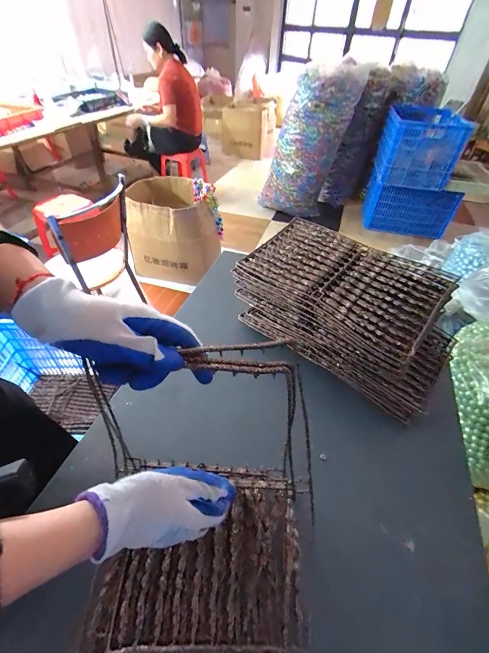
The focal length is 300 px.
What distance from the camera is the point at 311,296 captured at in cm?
54.4

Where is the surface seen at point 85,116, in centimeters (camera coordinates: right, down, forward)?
(-108.9, -143.9, 206.8)

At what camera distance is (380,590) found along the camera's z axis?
0.434 meters

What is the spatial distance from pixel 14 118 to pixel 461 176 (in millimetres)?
2928

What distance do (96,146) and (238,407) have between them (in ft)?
8.714

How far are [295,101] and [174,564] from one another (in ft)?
8.481

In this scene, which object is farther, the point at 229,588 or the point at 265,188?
the point at 265,188

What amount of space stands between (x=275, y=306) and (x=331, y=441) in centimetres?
26.7

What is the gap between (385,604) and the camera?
0.428m

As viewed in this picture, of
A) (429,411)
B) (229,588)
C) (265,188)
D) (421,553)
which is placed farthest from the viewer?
(265,188)

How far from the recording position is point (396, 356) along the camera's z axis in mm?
473

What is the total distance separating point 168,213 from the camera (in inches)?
60.65

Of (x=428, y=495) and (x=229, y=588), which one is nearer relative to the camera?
(x=229, y=588)

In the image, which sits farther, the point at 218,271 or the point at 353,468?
the point at 218,271

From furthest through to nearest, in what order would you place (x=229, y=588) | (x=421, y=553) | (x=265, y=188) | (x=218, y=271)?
(x=265, y=188) → (x=218, y=271) → (x=421, y=553) → (x=229, y=588)

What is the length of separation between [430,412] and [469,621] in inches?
10.48

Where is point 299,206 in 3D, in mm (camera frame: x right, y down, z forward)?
(440, -968, 2425)

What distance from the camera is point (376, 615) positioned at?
1.401 feet

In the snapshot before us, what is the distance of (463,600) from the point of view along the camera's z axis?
0.391m

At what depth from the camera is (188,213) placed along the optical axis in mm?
1661

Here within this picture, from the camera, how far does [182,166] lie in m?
2.414

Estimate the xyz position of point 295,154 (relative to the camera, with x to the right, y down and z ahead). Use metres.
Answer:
(0.371, -1.257, 2.199)

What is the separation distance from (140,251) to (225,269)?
40.92 inches
